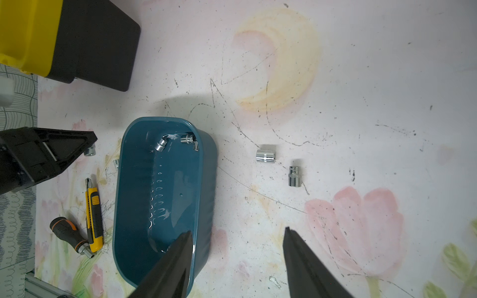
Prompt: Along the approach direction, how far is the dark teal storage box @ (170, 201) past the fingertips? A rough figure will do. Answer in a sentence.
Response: To be level with the dark teal storage box @ (170, 201), the gripper must still advance 18 centimetres.

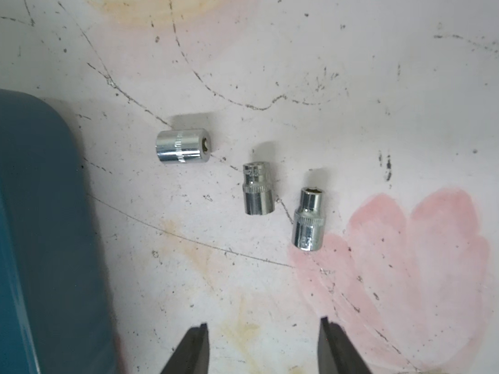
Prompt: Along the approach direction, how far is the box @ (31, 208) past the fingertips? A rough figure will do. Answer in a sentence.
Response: To be level with the box @ (31, 208), the gripper must still advance 6 centimetres.

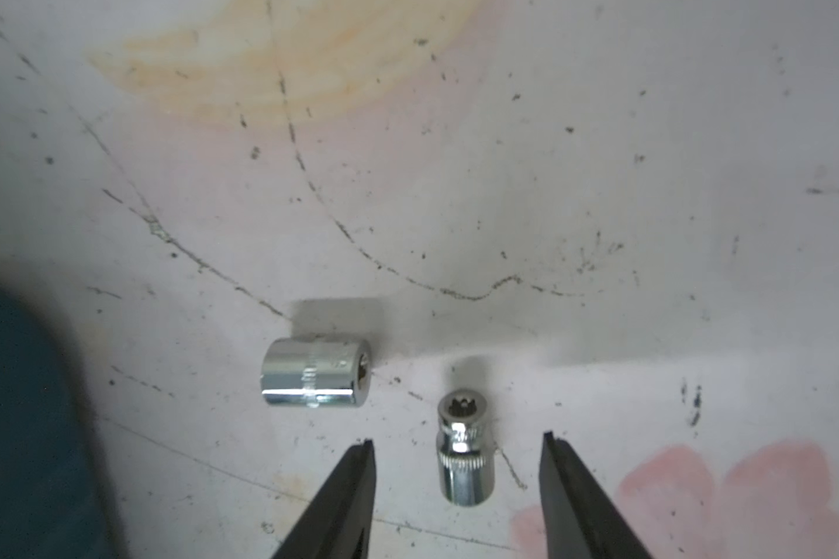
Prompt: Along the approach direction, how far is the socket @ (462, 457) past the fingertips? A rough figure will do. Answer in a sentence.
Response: To be level with the socket @ (462, 457), the gripper must still advance 1 centimetre.

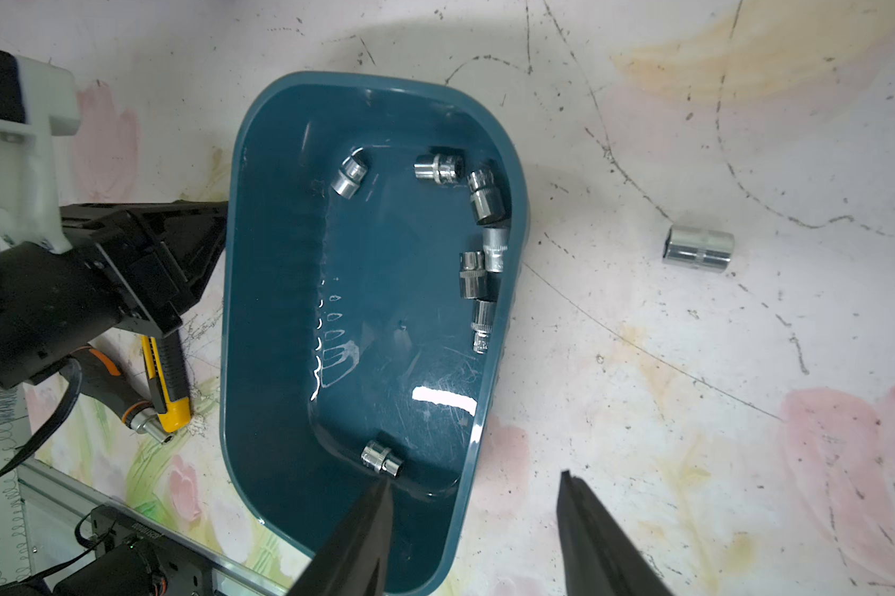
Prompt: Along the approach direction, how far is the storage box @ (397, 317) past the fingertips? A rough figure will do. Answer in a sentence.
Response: To be level with the storage box @ (397, 317), the gripper must still advance 15 centimetres.

